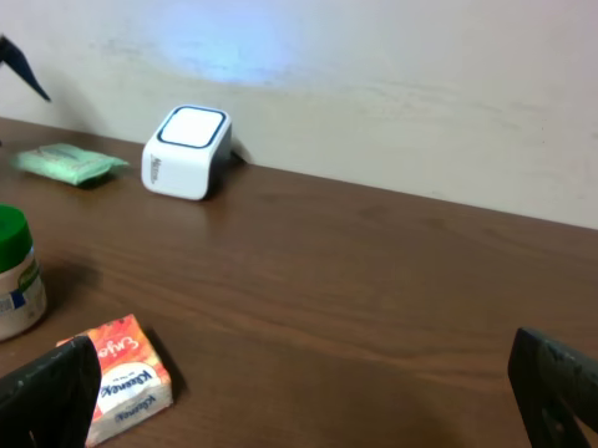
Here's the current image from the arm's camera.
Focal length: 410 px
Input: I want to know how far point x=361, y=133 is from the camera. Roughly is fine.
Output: 58 centimetres
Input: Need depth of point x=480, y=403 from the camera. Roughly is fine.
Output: 29 centimetres
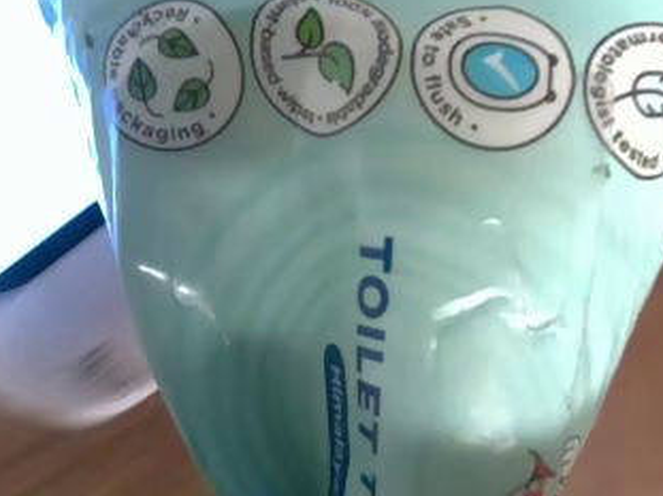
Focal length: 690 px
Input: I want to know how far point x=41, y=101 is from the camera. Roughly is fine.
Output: 14 centimetres
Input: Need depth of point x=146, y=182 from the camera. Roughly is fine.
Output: 8 centimetres
